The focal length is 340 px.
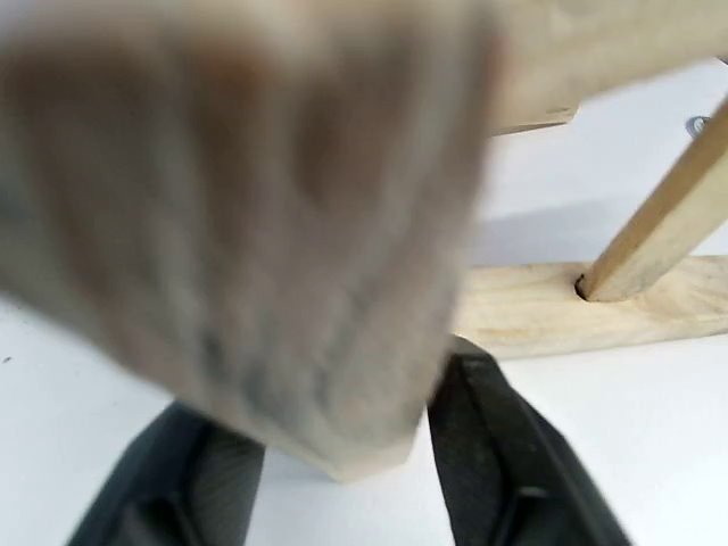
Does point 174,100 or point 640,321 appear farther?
point 640,321

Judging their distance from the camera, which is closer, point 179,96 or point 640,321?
point 179,96

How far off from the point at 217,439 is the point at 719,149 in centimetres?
12.2

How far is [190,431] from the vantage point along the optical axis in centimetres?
6.3

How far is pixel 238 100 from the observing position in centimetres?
5.8

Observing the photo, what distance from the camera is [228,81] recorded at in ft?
0.187

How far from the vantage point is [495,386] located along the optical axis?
6.8 centimetres

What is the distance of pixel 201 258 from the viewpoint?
2.53 inches

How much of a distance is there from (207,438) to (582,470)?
67 mm

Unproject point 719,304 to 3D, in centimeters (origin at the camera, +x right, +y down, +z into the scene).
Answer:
(14.9, 0.2, 14.1)

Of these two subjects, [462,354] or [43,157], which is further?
[462,354]

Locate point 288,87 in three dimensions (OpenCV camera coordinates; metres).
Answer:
(-0.012, -0.036, 0.059)

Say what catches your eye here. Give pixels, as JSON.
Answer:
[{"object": "crossbar", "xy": [659, 216]}]

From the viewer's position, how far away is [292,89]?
59 millimetres

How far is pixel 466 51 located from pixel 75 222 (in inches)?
3.03

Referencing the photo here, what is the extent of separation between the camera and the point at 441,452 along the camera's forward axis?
75 mm

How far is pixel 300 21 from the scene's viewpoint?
58 millimetres

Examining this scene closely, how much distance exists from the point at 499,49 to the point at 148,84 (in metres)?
0.063
